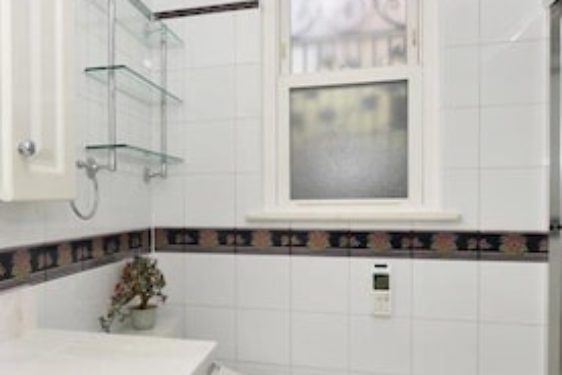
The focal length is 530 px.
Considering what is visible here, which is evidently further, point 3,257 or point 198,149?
point 198,149

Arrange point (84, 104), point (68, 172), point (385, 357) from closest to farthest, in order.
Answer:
point (68, 172), point (84, 104), point (385, 357)

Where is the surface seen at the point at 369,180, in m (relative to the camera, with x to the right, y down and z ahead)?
(0.30, -0.02, 2.06)

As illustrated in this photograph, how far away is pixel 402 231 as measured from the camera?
1949mm

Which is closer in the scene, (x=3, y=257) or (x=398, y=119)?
(x=3, y=257)

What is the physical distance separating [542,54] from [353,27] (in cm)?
61

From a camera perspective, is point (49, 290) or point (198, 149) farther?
point (198, 149)

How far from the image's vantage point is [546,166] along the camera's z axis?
192 centimetres

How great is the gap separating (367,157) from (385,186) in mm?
123

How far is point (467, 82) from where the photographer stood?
1.95 meters

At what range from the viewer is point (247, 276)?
200cm

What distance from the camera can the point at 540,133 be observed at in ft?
6.32

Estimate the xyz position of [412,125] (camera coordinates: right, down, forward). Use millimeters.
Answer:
(436, -215, 2023)

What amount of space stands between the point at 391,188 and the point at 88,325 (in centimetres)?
117

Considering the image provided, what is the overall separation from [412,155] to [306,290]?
23.9 inches

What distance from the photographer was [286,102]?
2079 millimetres

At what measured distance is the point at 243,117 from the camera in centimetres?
203

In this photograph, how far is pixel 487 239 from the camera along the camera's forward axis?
1.92 meters

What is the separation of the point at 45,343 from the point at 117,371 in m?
0.30

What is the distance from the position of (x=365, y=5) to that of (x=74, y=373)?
1697 millimetres

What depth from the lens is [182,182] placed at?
6.71 feet

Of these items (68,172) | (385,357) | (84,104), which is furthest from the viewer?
(385,357)

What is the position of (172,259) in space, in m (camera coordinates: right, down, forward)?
(-0.44, 0.29, 2.03)
